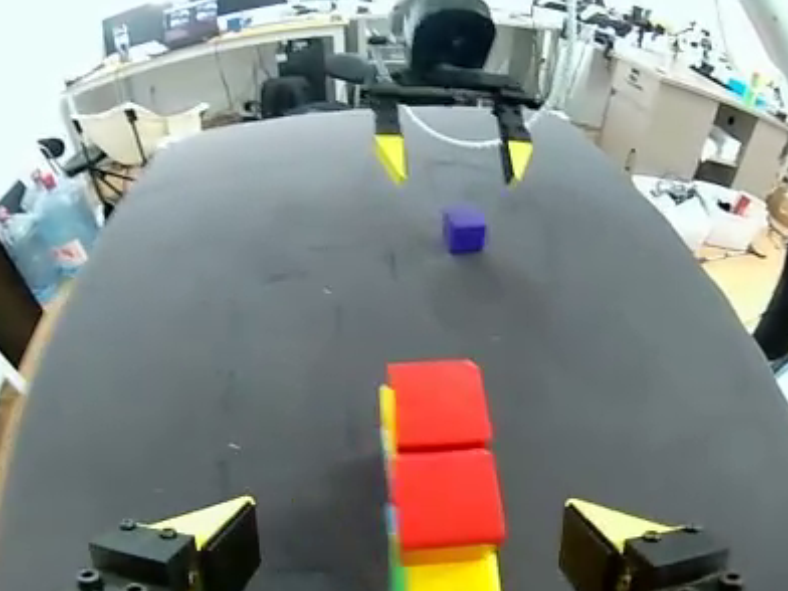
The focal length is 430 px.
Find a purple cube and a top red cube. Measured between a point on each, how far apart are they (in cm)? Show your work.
Purple cube: at (461, 222), depth ~ 34.9 cm
Top red cube: at (439, 397), depth ~ 13.7 cm
Gap across the image ~ 13.0 cm
Depth gap = 34.9 - 13.7 = 21.2 cm
Straight-line distance = sqrt(gap across the image**2 + depth gap**2) = sqrt(13.0**2 + 21.2**2) = 24.9 cm
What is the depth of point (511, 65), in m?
2.312
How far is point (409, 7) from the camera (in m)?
0.288
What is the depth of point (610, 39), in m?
1.480
